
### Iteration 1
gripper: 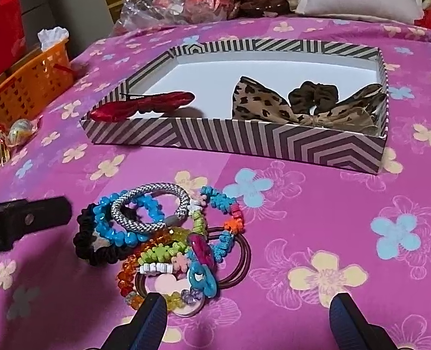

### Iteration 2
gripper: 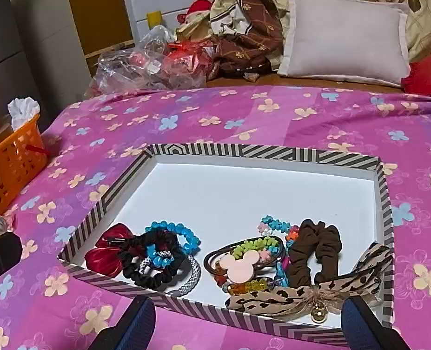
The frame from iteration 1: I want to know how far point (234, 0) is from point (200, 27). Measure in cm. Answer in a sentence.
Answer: I'd say 27.8 cm.
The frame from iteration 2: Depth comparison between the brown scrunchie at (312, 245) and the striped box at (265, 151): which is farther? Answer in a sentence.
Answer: It would be the striped box.
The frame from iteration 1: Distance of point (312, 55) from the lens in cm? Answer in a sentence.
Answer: I'd say 37.8 cm.
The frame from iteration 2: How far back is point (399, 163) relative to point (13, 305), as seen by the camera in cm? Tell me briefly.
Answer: 7.7 cm farther.
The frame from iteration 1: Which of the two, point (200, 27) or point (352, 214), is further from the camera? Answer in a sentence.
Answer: Point (200, 27), it's more distant.
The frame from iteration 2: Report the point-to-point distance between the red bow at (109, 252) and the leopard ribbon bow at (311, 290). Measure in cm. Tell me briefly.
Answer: Looks like 21.9 cm.
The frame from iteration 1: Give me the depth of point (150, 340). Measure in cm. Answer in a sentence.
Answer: It's 8.7 cm away.
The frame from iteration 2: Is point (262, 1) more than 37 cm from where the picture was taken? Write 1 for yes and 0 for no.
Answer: 1
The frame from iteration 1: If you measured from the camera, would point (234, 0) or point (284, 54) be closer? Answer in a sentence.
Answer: Point (284, 54) is the nearer one.
